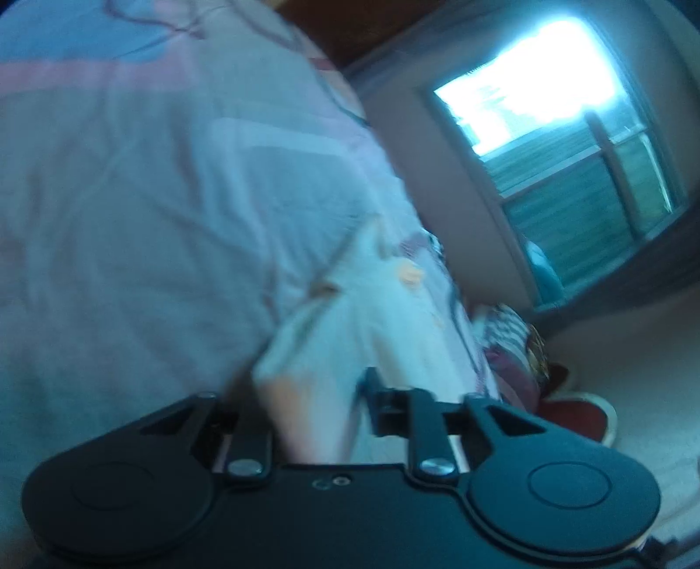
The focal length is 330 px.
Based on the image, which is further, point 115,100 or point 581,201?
point 581,201

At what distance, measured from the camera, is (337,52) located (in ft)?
5.340

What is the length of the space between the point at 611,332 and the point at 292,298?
235.7 cm

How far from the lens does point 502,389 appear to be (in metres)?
1.328

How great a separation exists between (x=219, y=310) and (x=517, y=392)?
60.37 inches

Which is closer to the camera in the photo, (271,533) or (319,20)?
(271,533)

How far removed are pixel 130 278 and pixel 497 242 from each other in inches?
79.54

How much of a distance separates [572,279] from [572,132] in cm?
99.6

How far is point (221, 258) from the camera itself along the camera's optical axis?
0.136 metres

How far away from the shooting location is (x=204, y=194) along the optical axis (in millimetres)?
140

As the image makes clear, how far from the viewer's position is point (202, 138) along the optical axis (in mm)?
152

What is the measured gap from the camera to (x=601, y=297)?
155.9cm

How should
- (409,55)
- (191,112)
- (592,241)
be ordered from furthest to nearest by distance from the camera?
(592,241), (409,55), (191,112)

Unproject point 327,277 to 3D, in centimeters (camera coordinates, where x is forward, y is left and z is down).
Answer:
(19.6, 0.9, -1.2)

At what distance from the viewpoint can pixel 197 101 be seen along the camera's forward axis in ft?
0.516

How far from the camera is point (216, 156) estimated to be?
6.22 inches

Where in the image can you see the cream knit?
[332,341]

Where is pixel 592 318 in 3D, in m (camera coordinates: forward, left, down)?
(1.649, -1.618, 0.135)
